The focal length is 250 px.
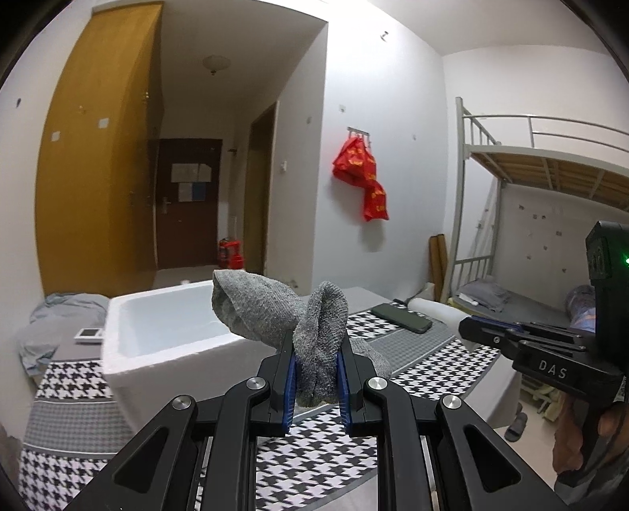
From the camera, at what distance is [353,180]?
1.596 m

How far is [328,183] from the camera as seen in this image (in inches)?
61.85

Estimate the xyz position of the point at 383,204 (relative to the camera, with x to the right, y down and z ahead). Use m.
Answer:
(0.506, -0.379, 1.729)

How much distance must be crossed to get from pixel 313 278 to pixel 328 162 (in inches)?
30.77

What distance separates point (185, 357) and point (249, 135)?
3.189m

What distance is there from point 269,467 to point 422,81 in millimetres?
2866

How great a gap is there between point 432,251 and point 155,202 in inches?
151.09

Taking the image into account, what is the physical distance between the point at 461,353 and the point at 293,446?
411mm

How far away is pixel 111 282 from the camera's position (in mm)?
1073

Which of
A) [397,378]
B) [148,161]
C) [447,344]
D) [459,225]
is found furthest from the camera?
[148,161]

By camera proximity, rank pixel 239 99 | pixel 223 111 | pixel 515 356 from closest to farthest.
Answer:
pixel 515 356
pixel 239 99
pixel 223 111

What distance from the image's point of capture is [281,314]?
124 millimetres

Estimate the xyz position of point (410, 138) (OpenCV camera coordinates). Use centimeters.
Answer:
(84.7, -105.9, 190.7)

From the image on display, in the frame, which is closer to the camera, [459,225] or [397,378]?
[397,378]

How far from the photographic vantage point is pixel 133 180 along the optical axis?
1.585 metres

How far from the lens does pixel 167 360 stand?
0.491 ft

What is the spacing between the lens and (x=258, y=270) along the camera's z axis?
116.85 inches

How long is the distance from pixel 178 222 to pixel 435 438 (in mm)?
4045

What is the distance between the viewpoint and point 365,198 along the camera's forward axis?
1.728m

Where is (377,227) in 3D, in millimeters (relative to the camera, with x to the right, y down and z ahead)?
(489, -225, 1879)

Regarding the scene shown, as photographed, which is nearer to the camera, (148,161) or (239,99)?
(148,161)

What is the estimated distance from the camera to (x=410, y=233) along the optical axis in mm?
2119

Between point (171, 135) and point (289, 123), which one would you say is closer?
point (289, 123)
